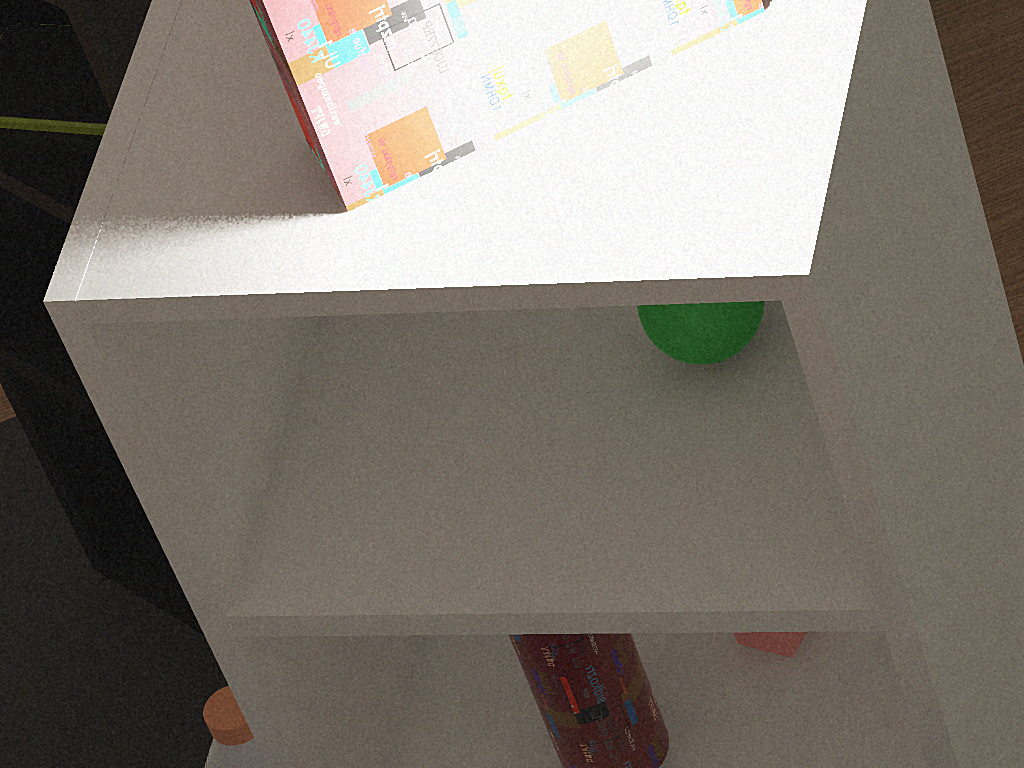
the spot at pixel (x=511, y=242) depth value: 5.8 feet
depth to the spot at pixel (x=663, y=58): 5.9 feet
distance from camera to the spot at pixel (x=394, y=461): 6.5 feet
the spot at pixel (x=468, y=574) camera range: 6.3 feet
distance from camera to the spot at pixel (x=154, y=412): 6.2 feet
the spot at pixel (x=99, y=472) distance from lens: 8.3 feet
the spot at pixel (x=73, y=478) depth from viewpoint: 8.3 feet
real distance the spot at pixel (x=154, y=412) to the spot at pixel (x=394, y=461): 0.5 feet
